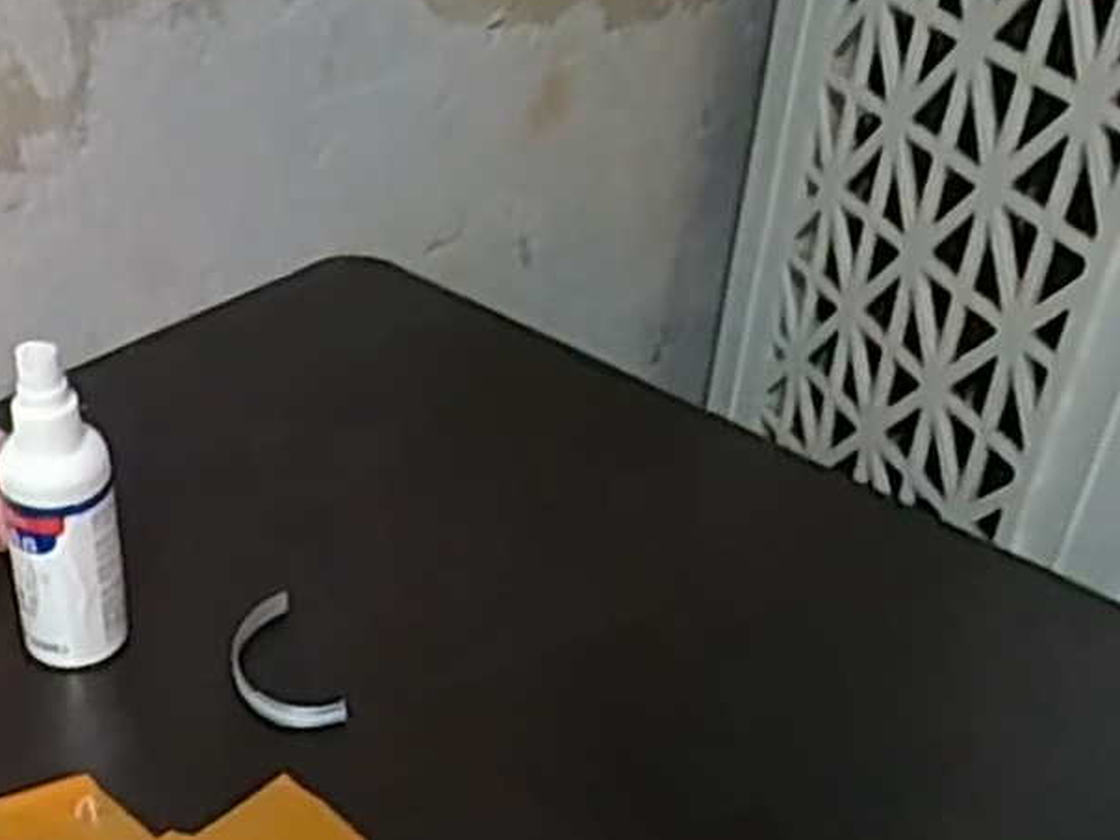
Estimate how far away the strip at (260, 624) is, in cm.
53.4
